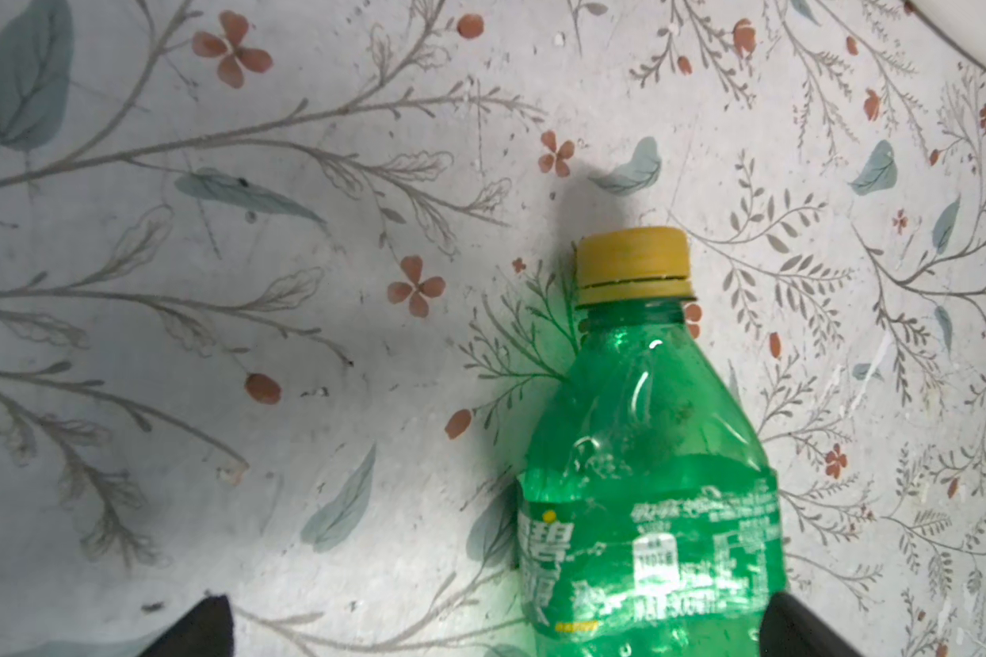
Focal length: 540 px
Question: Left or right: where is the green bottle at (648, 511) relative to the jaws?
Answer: Right

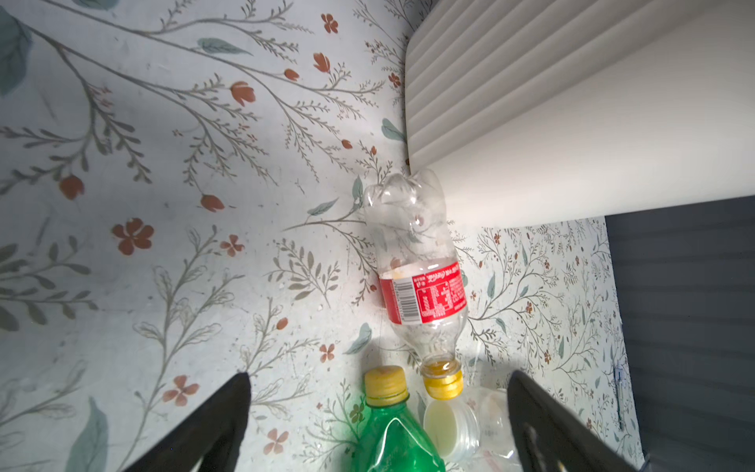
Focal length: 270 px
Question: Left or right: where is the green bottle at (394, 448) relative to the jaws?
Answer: Right

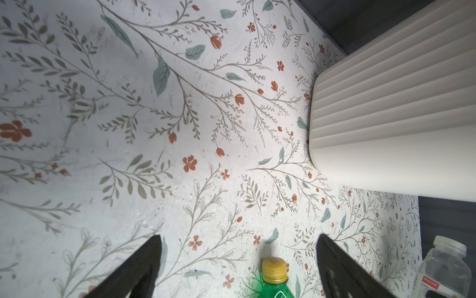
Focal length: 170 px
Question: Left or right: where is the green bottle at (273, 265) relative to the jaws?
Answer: Right

